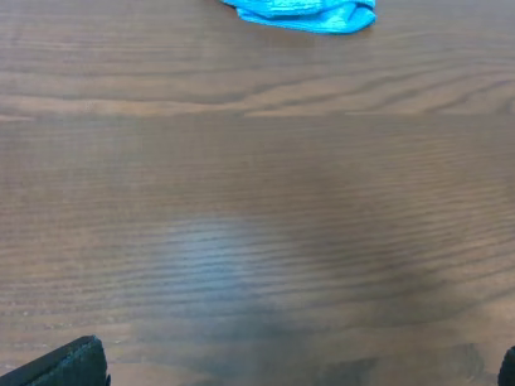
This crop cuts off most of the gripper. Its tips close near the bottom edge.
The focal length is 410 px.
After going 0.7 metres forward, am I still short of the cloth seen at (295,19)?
No
